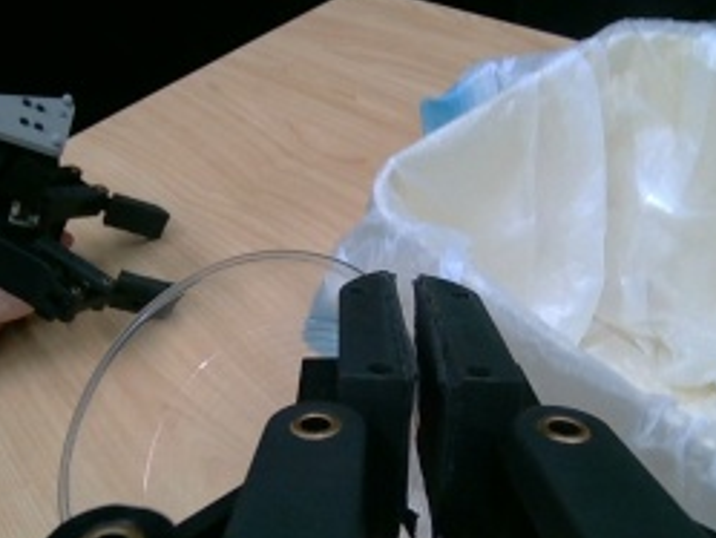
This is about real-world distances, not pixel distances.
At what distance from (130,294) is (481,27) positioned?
1.384ft

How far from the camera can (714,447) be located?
13.0cm

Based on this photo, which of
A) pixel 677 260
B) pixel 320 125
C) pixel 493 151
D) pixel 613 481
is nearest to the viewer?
pixel 613 481

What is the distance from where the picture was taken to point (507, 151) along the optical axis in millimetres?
241

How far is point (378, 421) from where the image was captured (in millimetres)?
77

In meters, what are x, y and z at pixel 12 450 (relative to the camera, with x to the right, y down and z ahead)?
(-0.186, 0.098, 0.331)

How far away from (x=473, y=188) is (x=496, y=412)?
17.1cm

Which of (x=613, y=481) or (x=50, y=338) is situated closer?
(x=613, y=481)

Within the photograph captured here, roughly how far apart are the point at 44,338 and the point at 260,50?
0.372 m

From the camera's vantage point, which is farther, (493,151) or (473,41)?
(473,41)

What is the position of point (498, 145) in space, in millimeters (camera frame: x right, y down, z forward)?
(53, -47, 238)

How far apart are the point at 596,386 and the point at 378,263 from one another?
0.075 metres

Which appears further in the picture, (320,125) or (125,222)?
(320,125)

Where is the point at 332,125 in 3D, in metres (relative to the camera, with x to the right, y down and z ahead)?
(-0.021, -0.117, 0.512)

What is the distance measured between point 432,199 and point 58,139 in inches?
7.98

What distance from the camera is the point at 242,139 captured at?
1.700ft

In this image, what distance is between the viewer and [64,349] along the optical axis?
0.379 meters

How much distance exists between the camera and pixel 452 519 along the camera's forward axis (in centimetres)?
7.9

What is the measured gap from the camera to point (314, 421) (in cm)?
7.2

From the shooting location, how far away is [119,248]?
439 millimetres

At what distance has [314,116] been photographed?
52.5 cm

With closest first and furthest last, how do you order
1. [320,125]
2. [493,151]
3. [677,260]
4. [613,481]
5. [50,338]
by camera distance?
[613,481]
[493,151]
[677,260]
[50,338]
[320,125]

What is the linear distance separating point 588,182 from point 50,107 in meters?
0.279
